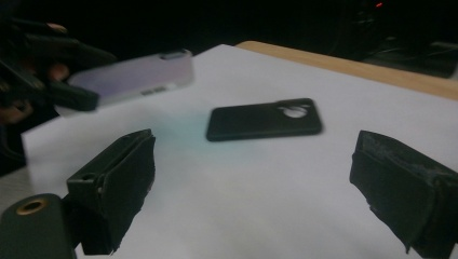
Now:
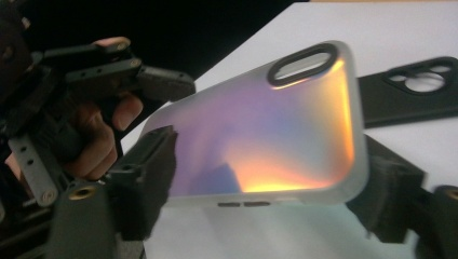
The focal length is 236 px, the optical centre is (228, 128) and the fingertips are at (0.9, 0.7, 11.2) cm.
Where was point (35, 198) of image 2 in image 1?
out of view
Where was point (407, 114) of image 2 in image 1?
[281, 130]
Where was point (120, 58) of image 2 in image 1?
[64, 36]
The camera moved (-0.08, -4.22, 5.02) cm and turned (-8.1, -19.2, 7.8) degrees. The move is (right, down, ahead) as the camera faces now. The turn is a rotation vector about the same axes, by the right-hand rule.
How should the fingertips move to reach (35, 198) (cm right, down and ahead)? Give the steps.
Same point in image 1: out of view, so can't triangulate
Depth ≈ 11.3 cm
Right of the camera ≈ -9.4 cm
Down from the camera ≈ 3.4 cm
Offset = (right, down, depth) − fingertips = (-9.4, 3.4, 11.3) − (0.9, 0.7, 11.2) = (-10.3, 2.7, 0.1) cm
Is that point where the fingertips would close? no
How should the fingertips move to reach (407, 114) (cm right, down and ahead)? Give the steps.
Same point in image 1: (281, 130)
Lens distortion: small
Corrected for the turn = (281, 130) rotated by (8.1, 19.2, -7.8) degrees = (373, 80)
Shift in x = 373 − 407 = -34 px
Pixels from centre = 373 − 228 = 145 px
Depth = (focal length × move right − pixels from centre × move ahead) ÷ shift = (236 × (-0.08) − 145 × 5.02) ÷ (-34) = (-18.88 − 727.9) ÷ (-34) = -746.78 ÷ (-34) = 22.0 cm
Right of the camera ≈ 16.9 cm
Down from the camera ≈ -1.3 cm
Offset = (right, down, depth) − fingertips = (16.9, -1.3, 22.0) − (0.9, 0.7, 11.2) = (16.0, -2.0, 10.8) cm
Is that point where the fingertips would close? no
